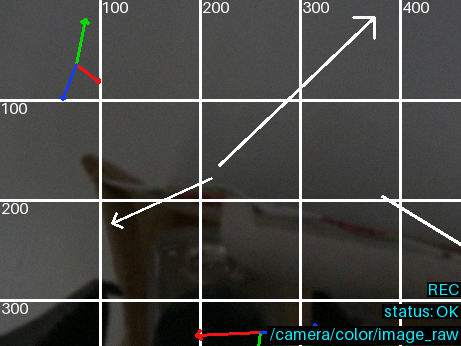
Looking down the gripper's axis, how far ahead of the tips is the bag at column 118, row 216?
41 millimetres in the pointing direction.
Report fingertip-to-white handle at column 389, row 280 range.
About 55 millimetres straight-line.
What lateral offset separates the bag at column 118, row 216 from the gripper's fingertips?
It comes to 34 millimetres to the left.
